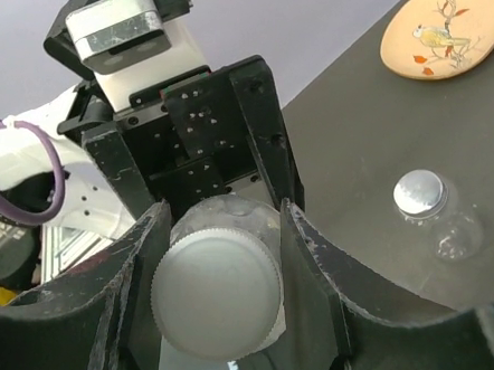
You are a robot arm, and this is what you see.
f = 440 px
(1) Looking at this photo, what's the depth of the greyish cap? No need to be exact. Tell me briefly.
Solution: Depth: 462 millimeters.
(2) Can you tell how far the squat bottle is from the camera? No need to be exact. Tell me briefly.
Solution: Roughly 453 millimeters.
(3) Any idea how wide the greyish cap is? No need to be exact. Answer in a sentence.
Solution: I'd say 51 millimeters.
